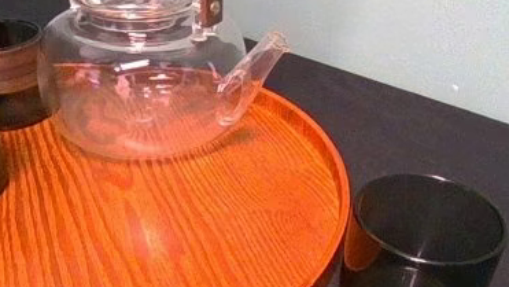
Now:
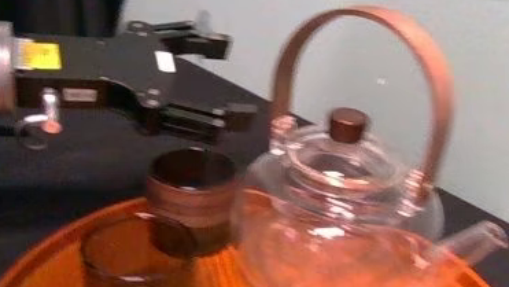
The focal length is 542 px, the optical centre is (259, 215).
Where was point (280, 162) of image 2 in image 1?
[79, 13]
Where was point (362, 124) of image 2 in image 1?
out of view
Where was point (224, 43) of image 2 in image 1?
out of view
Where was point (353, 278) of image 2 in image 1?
[160, 110]
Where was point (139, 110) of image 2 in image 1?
out of view
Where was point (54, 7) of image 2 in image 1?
out of view
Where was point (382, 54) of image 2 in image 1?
out of view
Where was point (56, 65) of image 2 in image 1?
out of view
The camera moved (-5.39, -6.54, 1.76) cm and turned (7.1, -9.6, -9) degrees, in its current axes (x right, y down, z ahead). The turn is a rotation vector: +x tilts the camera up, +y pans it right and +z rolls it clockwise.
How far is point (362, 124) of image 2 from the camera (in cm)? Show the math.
Match in image 1: out of view, so can't triangulate
Estimated depth ≈ 33.4 cm
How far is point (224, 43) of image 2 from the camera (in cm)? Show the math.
Match in image 1: out of view, so can't triangulate
Estimated depth ≈ 40.5 cm
